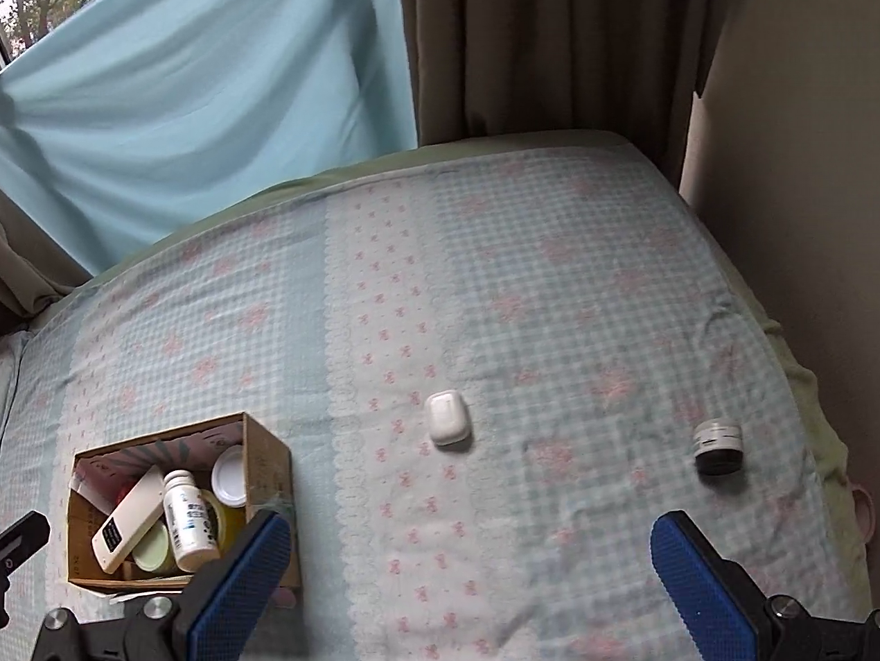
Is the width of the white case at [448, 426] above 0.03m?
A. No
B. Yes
B
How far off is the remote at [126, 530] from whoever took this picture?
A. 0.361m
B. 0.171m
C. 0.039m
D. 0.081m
A
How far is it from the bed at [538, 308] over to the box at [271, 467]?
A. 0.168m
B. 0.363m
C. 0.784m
B
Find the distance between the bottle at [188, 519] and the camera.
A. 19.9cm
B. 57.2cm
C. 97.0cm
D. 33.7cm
D
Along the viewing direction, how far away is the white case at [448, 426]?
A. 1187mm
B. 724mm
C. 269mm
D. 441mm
D
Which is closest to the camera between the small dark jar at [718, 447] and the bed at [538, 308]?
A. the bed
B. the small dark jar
B
